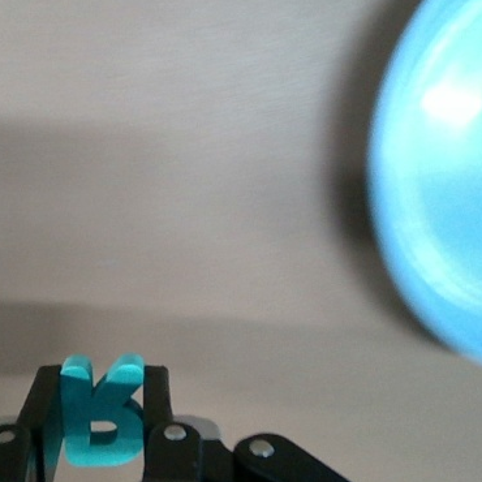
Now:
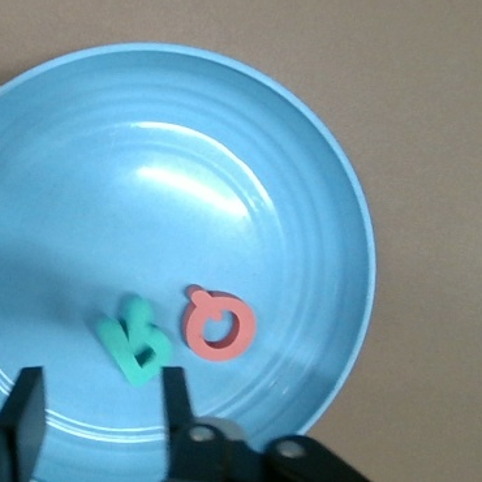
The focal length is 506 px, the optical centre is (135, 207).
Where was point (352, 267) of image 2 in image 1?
out of view
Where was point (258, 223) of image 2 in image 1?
out of view
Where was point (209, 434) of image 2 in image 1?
on the gripper
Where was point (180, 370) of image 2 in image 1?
on the gripper
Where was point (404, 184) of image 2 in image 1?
out of view
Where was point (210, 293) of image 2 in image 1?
out of view
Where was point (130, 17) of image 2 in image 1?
out of view
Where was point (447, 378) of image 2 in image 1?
out of view
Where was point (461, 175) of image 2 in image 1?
out of view
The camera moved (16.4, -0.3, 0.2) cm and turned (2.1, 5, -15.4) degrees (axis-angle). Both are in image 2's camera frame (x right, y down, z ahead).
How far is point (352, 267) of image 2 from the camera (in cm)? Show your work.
In image 1: out of view, so can't triangulate
Estimated depth ≈ 21.8 cm
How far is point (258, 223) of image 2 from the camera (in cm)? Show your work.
In image 1: out of view, so can't triangulate
Estimated depth ≈ 22.5 cm
